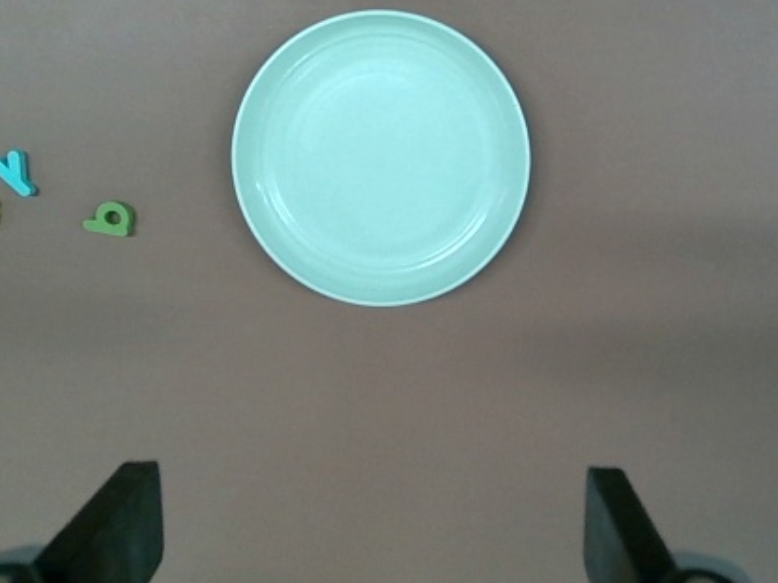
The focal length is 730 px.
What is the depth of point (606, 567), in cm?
13.1
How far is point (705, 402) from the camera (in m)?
0.54
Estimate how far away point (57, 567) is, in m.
0.11
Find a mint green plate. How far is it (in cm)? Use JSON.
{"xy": [382, 150], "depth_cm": 50.2}
